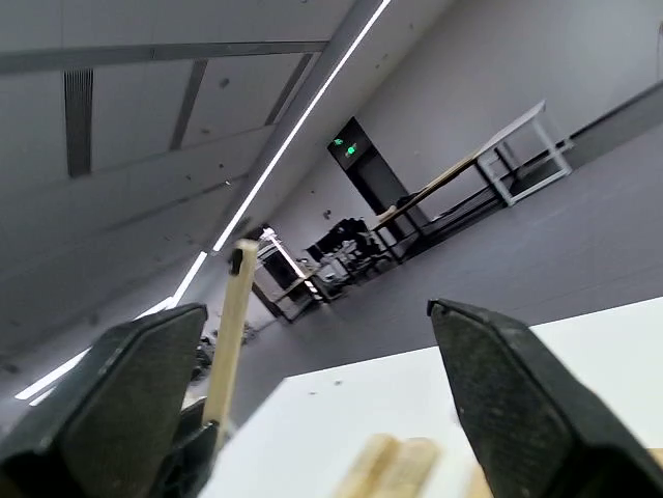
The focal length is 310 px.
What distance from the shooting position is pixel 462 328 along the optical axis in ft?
0.257

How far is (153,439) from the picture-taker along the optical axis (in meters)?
0.070

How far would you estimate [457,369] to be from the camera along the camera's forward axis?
0.080 m

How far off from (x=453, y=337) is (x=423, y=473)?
0.942 ft

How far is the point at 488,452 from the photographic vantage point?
0.226ft

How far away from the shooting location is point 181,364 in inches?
3.20

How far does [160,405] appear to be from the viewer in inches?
2.83

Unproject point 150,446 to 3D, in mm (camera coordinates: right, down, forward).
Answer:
(-39, 39, 70)

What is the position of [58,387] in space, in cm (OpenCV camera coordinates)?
(-4.8, 2.0, 5.5)

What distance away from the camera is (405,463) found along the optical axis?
32.7 centimetres

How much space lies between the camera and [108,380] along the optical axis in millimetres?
58

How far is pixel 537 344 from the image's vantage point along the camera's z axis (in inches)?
2.53

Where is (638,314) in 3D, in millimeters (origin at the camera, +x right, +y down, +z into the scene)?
(314, 42, 315)

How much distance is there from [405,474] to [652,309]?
0.297 meters
